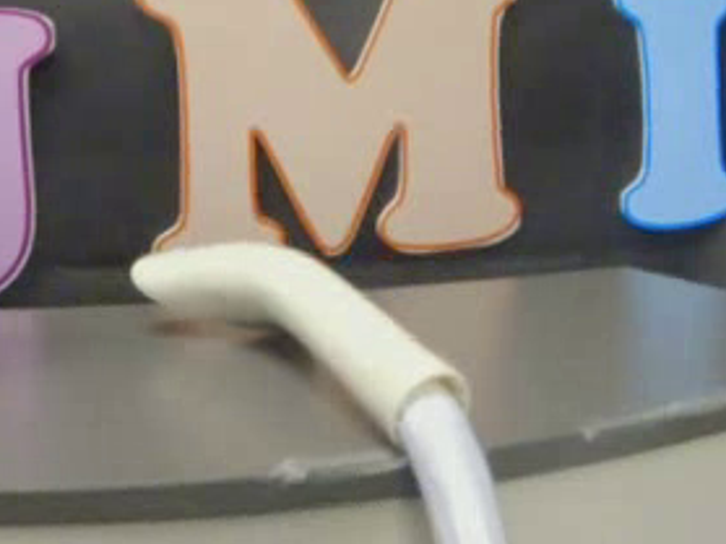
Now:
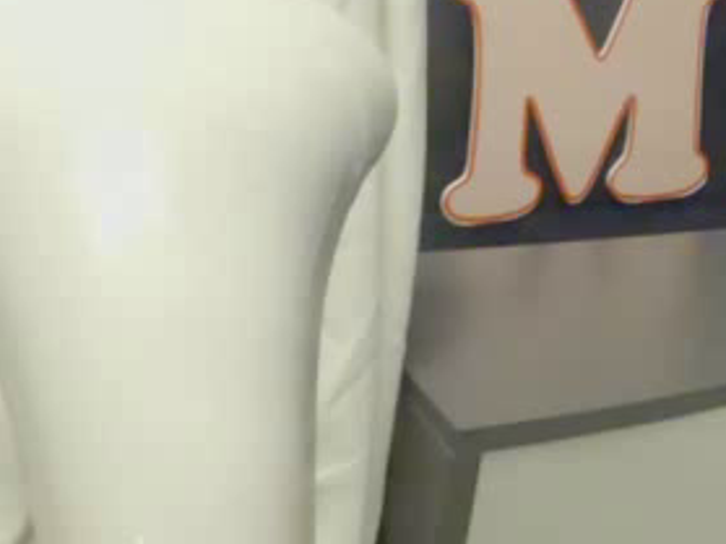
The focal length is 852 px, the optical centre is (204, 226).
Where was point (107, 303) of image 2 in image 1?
moved
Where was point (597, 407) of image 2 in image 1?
out of view
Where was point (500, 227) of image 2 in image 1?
hidden
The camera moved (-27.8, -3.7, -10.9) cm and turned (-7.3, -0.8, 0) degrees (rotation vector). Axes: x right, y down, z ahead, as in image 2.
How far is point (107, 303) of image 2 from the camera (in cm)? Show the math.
Same point in image 1: it moved, so can't triangulate
Estimated depth ≈ 11.5 cm
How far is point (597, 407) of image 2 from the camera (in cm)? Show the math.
Same point in image 1: out of view, so can't triangulate
Estimated depth ≈ 38.3 cm
